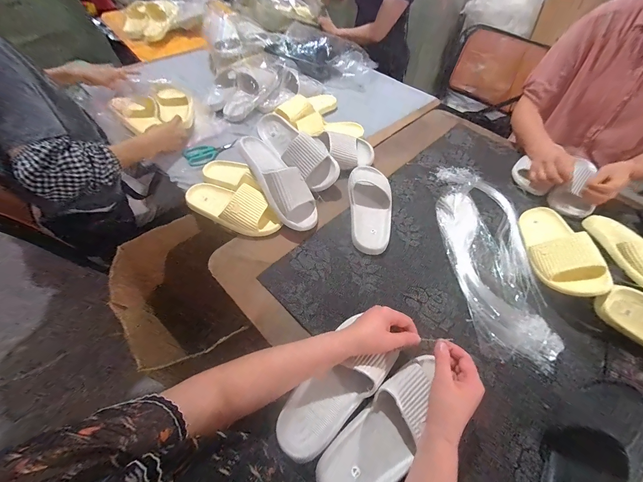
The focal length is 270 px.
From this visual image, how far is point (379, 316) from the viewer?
43.5cm

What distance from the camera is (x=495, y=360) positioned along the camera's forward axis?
1.625 ft

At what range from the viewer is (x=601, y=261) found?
1.688 feet

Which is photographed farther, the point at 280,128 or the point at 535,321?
the point at 280,128

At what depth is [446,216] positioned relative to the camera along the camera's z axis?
2.240 feet

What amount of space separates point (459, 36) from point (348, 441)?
2.678 metres

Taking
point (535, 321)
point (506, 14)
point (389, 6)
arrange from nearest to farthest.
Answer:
point (535, 321), point (389, 6), point (506, 14)

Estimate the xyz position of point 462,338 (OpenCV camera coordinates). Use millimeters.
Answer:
(266, 184, 514)

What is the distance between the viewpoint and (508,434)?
0.438 metres

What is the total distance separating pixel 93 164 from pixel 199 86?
35.46 inches

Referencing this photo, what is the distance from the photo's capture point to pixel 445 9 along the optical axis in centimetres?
186.9

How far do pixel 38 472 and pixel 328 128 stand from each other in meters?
0.842

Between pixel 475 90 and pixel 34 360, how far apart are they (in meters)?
2.987

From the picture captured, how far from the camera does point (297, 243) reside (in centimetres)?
62.6

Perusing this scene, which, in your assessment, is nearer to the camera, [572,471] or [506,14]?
[572,471]

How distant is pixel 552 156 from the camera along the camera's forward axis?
68.9 centimetres

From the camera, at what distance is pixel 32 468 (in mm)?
177

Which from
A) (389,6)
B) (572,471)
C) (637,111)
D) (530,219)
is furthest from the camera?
(389,6)

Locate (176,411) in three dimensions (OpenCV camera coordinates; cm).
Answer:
(-16.3, 19.1, 30.6)

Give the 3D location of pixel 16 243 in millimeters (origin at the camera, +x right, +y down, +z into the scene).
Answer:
(-1630, 11, 1458)

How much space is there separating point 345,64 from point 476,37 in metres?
1.459

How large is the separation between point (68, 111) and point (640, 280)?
122.1cm

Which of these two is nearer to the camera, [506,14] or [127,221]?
[127,221]
